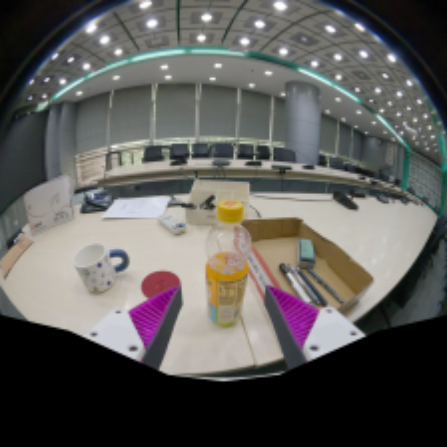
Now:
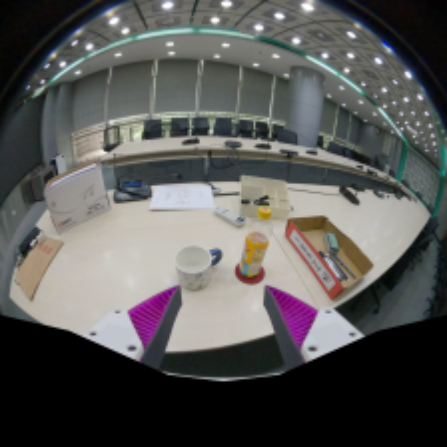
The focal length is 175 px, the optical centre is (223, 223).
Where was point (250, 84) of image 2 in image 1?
[248, 107]
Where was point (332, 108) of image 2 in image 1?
[332, 125]
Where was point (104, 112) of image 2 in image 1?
[107, 136]
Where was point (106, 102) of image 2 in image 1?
[108, 126]
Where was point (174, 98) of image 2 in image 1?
[174, 124]
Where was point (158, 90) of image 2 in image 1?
[158, 116]
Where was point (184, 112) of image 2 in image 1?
[184, 138]
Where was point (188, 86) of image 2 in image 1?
[187, 111]
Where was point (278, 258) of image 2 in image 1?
hidden
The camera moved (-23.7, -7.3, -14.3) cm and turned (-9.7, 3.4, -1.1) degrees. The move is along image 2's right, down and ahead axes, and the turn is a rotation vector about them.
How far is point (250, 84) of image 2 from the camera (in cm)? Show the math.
Match in image 1: (248, 107)
Lens distortion: too large to triangulate
Depth ≈ 438.2 cm
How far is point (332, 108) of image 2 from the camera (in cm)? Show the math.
Match in image 1: (332, 125)
Lens distortion: too large to triangulate
Depth ≈ 524.0 cm
